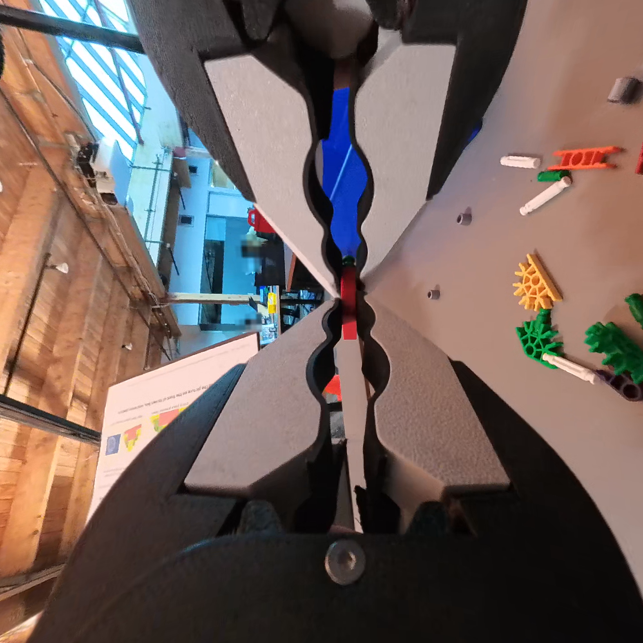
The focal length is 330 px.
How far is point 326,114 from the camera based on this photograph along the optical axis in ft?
0.38

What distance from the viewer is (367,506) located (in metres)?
0.43

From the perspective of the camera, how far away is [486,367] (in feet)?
0.81

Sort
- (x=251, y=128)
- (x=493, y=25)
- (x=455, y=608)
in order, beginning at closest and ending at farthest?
(x=455, y=608) → (x=493, y=25) → (x=251, y=128)

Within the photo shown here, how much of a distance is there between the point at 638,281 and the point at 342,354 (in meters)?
0.54

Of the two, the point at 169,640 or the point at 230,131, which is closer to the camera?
the point at 169,640

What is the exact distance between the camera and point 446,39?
0.08m

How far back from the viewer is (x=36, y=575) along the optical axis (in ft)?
11.77

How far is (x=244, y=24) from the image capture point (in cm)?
8.8

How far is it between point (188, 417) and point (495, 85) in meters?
0.11

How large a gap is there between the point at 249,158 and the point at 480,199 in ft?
0.72

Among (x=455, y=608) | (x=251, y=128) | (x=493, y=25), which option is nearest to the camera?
(x=455, y=608)

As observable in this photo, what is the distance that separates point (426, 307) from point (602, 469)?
0.682 feet

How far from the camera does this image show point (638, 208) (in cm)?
14.6

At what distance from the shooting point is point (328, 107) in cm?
11.5

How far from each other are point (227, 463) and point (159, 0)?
0.10 metres

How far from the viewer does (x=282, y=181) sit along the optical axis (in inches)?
4.37

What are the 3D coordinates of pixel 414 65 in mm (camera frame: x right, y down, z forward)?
(24, -64, 83)

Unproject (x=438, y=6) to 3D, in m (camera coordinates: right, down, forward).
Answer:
(0.027, -0.070, 0.074)

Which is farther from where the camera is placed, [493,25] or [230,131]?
[230,131]

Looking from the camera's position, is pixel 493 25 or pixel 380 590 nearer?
pixel 380 590

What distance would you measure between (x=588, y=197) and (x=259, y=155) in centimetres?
17.8

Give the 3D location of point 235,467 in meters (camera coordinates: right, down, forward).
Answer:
(-0.017, 0.030, 0.067)
